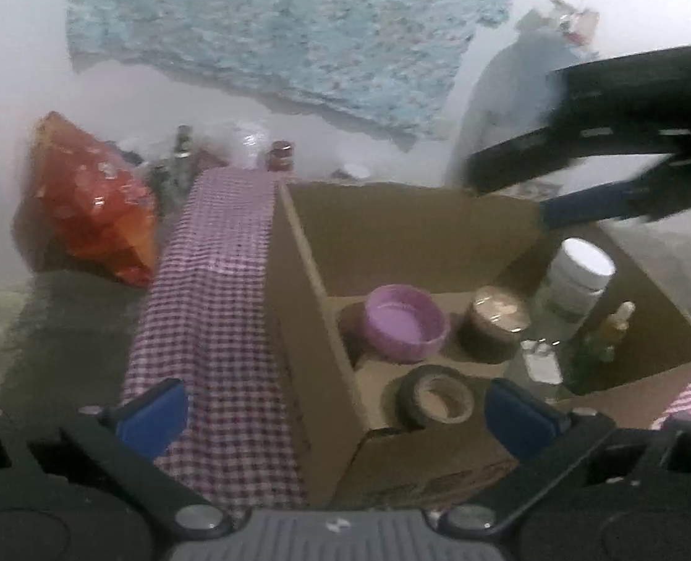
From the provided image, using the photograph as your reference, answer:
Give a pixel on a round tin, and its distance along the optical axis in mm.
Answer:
[496, 317], 400 mm

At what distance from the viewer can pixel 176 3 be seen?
3.794 ft

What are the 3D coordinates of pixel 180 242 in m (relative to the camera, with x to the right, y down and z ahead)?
(-0.169, -0.039, 0.451)

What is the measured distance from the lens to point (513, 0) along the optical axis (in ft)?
4.47

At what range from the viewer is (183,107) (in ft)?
4.53

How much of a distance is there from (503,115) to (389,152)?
465mm

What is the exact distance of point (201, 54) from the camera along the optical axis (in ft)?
4.21

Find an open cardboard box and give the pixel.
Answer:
(314, 324)

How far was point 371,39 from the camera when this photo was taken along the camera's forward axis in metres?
1.39

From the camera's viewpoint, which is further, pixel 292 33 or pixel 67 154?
pixel 292 33

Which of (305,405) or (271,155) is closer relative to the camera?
(305,405)

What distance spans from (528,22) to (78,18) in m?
1.53

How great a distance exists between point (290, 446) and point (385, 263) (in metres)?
0.20

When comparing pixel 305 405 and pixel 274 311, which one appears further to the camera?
pixel 274 311

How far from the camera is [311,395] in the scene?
253 millimetres

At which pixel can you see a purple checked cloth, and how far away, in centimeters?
(215, 299), 39.6 centimeters

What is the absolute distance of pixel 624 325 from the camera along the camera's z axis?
1.157 ft

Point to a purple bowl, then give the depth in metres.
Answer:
[403,320], 0.417 metres

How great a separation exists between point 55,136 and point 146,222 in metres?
0.33

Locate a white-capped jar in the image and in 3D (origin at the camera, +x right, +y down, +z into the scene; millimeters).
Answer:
(576,280), at (208, 0, 377)

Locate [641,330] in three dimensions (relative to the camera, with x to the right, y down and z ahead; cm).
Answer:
(28.8, 4.9, 38.0)

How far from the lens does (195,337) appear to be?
0.35 metres
